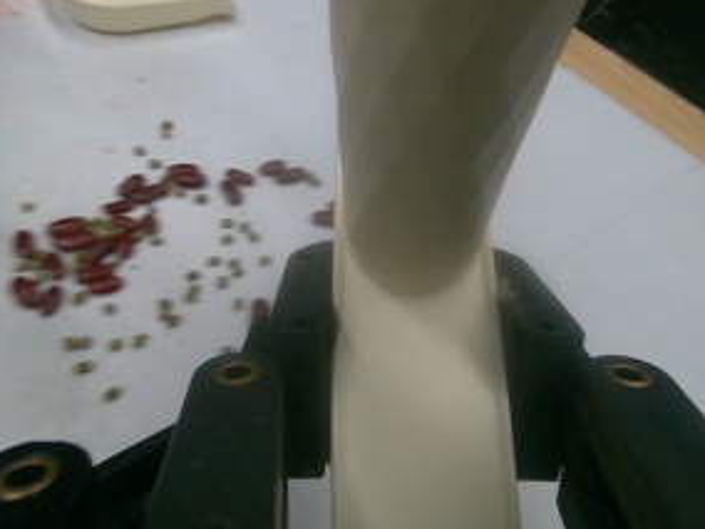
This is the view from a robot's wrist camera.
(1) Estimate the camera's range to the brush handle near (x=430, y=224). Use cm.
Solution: About 8.6 cm.
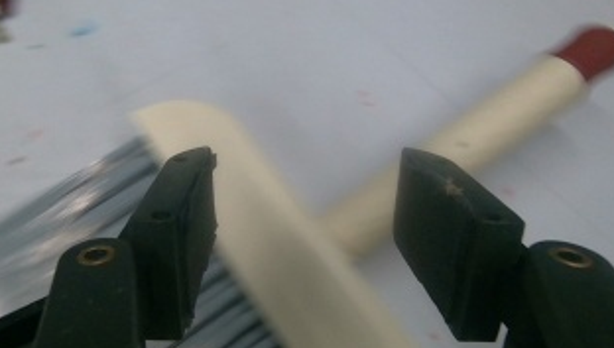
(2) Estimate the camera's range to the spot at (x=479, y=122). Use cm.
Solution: About 18.5 cm.
